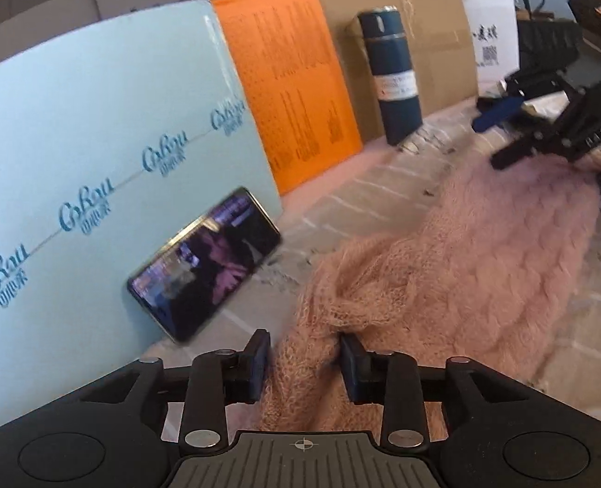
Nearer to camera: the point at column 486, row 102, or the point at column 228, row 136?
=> The point at column 228, row 136.
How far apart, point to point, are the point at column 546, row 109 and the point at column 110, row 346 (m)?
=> 0.624 meters.
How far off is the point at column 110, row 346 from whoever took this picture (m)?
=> 0.251 meters.
